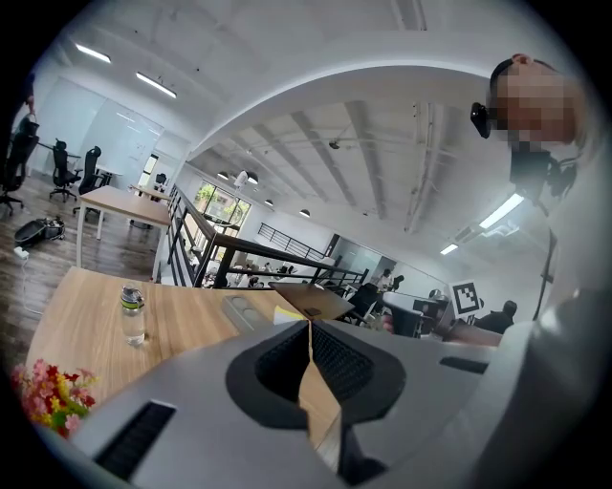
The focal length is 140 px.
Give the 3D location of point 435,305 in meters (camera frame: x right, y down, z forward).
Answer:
(0.230, 0.106, 0.200)

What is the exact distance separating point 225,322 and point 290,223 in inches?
244.68

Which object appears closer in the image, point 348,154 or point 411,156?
point 411,156

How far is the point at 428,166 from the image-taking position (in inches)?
78.63

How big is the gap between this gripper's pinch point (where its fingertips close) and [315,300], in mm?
1312

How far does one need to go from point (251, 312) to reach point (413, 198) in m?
4.26

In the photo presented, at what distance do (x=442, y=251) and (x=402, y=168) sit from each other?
12.377 ft

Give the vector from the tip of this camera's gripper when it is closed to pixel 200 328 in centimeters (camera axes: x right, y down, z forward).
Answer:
(-41.1, 25.2, 31.4)

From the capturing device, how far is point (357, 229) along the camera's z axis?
18.545ft

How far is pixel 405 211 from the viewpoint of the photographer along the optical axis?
13.071 feet

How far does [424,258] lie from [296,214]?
5.58m

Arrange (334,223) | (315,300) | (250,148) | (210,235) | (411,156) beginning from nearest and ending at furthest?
1. (210,235)
2. (315,300)
3. (411,156)
4. (250,148)
5. (334,223)

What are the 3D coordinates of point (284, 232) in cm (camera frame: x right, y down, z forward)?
(-108.5, -65.2, 655.6)

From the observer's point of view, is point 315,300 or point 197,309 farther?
point 315,300

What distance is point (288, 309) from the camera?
91.4cm

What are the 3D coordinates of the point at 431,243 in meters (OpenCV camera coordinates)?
(4.610, -0.137, 4.425)

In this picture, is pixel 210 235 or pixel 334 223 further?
pixel 334 223

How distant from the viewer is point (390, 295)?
247 mm

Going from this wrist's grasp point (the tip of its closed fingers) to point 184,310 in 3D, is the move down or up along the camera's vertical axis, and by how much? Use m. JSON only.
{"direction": "down", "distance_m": 0.205}

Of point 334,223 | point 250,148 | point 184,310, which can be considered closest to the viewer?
point 184,310

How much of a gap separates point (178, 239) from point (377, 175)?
4268mm

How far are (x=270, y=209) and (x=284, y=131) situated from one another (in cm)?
398.2

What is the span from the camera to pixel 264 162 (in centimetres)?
476.7

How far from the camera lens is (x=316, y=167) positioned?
4.31 m

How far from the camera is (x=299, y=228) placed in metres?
6.45

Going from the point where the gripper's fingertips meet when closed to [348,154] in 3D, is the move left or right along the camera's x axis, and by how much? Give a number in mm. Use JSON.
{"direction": "right", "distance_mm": 991}

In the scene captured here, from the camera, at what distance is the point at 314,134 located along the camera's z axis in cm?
303.8
